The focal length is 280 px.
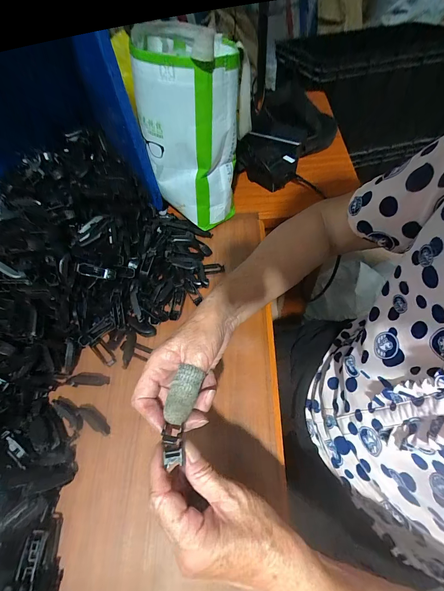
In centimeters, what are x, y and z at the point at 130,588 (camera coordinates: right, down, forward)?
(-9.6, 30.8, 28.9)

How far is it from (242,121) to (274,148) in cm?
9.4

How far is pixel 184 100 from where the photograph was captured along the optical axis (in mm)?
366

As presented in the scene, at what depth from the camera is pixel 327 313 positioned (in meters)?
1.05

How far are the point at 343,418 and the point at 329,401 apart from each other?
0.05 metres

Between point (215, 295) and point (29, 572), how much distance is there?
336mm

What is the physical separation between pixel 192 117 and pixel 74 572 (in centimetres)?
56.0

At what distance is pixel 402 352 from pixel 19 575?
17.39 inches

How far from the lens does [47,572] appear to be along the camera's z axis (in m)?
0.29

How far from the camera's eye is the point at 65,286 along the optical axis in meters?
0.40

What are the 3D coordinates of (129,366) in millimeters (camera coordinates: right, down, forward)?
(-134, 104, 400)

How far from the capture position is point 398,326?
0.29 meters

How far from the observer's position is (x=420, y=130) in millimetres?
1160

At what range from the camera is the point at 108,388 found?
1.286 ft

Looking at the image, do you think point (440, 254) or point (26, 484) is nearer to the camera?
point (440, 254)

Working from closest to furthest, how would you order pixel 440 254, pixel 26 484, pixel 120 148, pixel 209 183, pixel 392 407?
pixel 440 254, pixel 392 407, pixel 26 484, pixel 209 183, pixel 120 148

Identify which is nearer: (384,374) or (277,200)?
(384,374)

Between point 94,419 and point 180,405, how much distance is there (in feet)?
0.66

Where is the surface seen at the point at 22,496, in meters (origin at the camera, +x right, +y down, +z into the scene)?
(-0.222, 0.224, 0.307)

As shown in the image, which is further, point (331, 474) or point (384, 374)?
point (331, 474)

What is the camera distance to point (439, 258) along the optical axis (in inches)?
9.07

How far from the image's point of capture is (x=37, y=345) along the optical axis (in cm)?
37.9

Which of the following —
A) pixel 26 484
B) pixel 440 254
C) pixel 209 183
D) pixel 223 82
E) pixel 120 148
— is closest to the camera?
pixel 440 254
